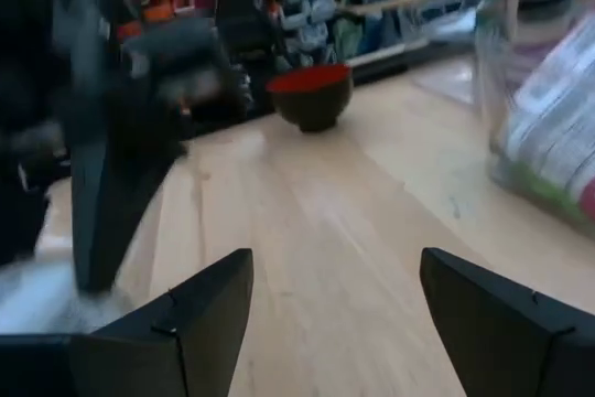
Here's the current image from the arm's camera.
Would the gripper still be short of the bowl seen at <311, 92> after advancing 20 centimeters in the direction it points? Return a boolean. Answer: True
